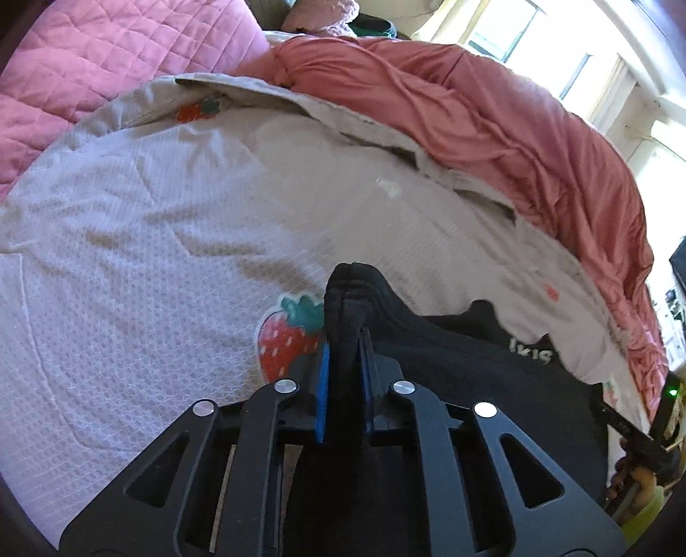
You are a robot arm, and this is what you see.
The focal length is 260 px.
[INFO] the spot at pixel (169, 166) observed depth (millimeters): 180
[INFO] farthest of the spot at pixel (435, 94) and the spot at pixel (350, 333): spot at pixel (435, 94)
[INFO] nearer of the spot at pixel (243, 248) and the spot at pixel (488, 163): spot at pixel (243, 248)
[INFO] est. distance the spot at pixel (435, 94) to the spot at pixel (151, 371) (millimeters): 539
